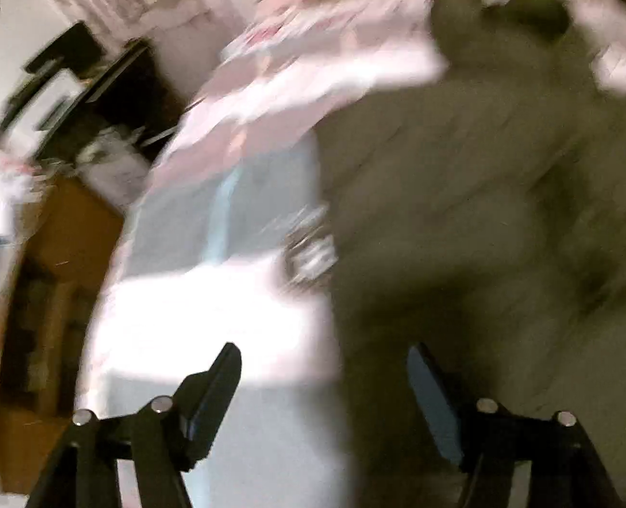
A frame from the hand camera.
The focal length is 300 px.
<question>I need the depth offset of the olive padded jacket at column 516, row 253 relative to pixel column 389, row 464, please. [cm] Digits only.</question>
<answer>2.9</answer>
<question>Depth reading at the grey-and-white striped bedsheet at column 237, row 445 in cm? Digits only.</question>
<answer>20.8</answer>
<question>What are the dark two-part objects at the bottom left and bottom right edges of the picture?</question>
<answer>They are the fingers of a gripper.</answer>
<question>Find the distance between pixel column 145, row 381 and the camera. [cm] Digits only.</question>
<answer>27.8</answer>
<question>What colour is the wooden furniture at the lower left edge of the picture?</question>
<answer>Brown</answer>
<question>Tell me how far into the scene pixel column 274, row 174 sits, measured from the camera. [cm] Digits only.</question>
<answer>35.3</answer>
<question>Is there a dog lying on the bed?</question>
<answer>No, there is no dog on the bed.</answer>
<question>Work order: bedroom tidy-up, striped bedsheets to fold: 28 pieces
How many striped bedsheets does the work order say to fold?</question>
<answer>The work order says to fold 28 pieces.</answer>
